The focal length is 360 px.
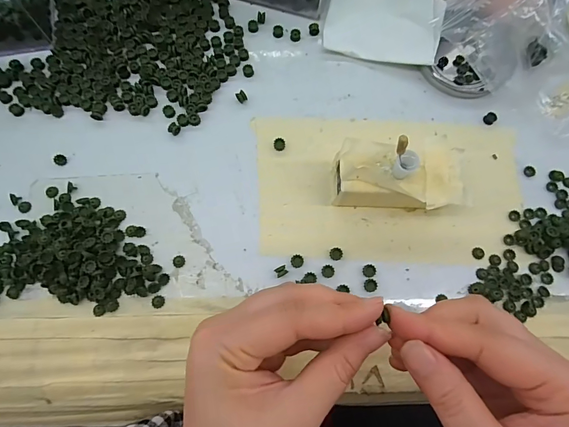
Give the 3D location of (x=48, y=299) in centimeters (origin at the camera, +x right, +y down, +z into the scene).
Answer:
(-15.5, 5.6, 24.1)

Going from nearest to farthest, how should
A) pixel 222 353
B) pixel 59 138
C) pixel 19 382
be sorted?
pixel 222 353 < pixel 19 382 < pixel 59 138

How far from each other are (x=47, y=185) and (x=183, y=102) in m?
0.11

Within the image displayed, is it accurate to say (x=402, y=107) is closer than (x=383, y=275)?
No

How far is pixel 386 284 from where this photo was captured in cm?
24.9

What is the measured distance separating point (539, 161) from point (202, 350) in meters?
0.27

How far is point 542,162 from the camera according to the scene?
0.890 ft

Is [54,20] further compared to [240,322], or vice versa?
[54,20]

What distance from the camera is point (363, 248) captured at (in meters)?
0.26

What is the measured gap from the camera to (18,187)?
0.26 meters

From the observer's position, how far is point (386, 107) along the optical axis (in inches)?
11.28

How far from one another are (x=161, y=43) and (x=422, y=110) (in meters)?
0.21

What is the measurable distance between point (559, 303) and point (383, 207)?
0.439 ft

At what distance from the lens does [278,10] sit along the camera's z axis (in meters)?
0.31

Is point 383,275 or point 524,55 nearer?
point 383,275

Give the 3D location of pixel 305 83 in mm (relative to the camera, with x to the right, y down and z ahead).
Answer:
(17, -104, 292)

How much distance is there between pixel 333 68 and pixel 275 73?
4.7 centimetres

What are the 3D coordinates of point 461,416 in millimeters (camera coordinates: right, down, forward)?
(75, 86, 153)

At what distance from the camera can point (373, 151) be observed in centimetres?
23.8

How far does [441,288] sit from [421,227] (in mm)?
44

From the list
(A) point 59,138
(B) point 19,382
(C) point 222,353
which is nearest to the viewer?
(C) point 222,353

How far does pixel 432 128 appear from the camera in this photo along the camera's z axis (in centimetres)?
28.2

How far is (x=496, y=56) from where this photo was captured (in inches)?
11.36
